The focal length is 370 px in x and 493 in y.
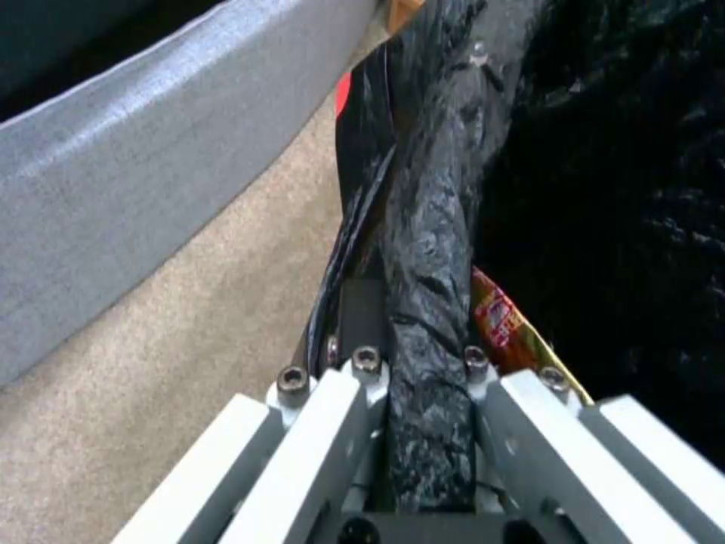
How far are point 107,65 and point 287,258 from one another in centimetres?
25.3

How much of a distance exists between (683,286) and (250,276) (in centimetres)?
43.5

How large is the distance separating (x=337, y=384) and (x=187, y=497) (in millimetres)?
36

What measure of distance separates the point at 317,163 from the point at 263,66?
15.8 cm

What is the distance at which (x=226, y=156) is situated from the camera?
47.2 cm

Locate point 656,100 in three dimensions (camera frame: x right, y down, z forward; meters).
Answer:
(0.149, -0.064, 0.184)

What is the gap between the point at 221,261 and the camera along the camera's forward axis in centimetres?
49.2

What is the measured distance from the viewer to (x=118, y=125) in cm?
33.7

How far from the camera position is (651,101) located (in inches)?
7.29

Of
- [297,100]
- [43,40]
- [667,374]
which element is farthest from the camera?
[297,100]

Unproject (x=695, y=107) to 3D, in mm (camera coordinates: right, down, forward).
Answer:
(163, -59, 178)

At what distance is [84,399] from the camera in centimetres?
39.8

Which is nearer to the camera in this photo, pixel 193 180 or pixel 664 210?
pixel 664 210

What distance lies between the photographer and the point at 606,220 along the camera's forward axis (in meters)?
0.222

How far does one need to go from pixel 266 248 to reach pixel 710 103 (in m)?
0.451

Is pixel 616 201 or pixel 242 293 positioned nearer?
pixel 616 201

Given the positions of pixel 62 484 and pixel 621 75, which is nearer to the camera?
pixel 621 75

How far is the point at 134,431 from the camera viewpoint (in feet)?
1.287

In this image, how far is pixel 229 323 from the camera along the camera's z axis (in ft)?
1.505

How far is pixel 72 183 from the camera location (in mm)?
330

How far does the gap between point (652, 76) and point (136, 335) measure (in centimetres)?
50.1

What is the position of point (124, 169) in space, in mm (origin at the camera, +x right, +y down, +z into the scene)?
(-236, -75, 364)

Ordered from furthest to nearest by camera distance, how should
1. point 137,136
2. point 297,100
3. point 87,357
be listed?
point 297,100 → point 87,357 → point 137,136
